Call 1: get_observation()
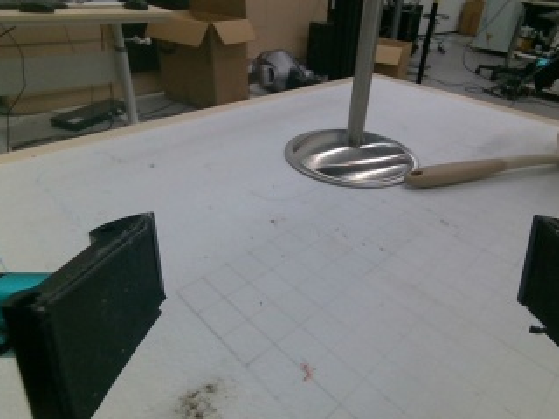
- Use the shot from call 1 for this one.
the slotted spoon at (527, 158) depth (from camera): 409 mm
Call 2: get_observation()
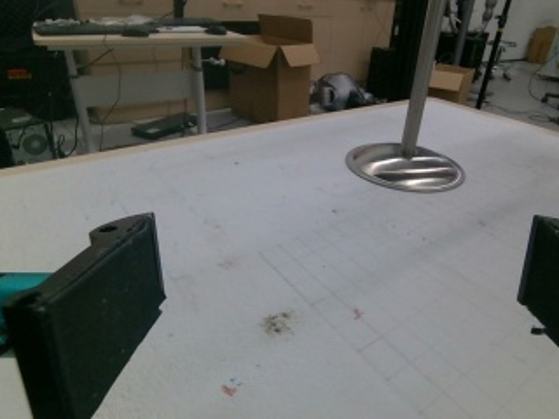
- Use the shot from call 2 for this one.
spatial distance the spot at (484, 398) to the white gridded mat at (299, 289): 134 mm
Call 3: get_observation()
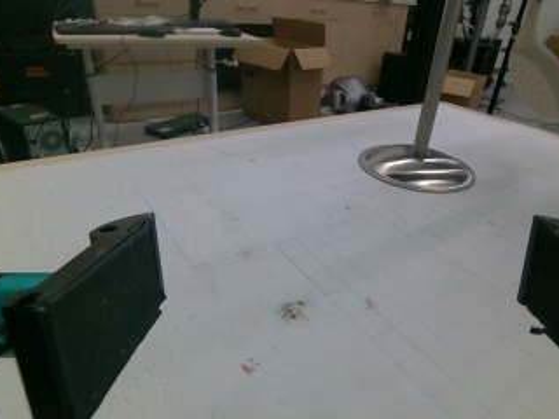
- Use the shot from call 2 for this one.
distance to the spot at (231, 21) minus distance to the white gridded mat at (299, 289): 2233 mm
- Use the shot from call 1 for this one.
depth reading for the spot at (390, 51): 2544 mm
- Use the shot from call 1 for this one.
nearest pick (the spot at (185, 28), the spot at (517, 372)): the spot at (517, 372)
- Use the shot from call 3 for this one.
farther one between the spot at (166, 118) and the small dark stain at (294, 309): the spot at (166, 118)
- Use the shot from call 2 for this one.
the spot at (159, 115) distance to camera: 2576 mm
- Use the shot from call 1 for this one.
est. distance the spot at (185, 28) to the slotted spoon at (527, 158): 2140 mm
